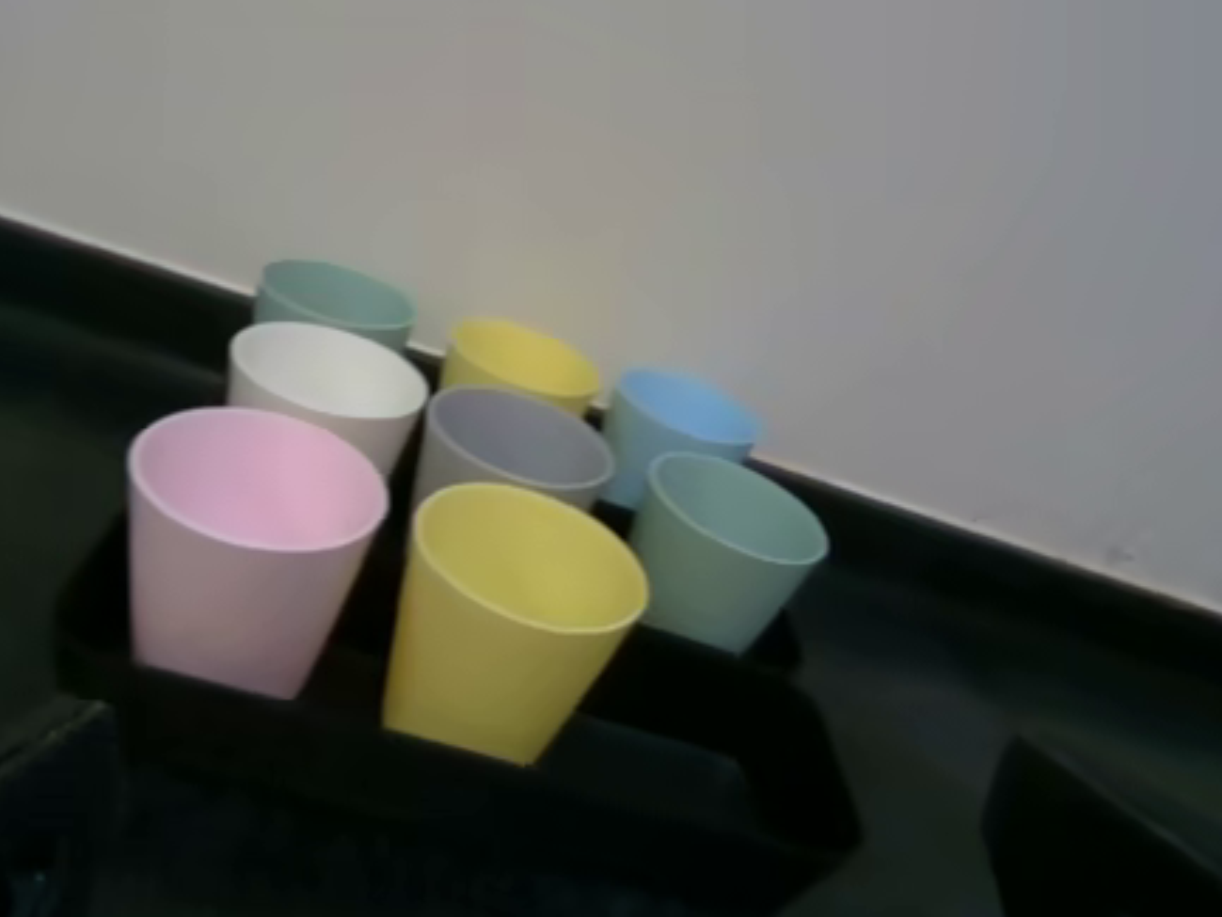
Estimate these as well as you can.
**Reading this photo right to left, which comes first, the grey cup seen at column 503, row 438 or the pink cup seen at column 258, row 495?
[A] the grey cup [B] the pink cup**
A

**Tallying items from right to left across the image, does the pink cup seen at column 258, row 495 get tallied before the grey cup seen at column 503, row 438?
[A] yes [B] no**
B

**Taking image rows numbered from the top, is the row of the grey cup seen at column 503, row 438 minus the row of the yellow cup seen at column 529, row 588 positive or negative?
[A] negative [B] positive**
A

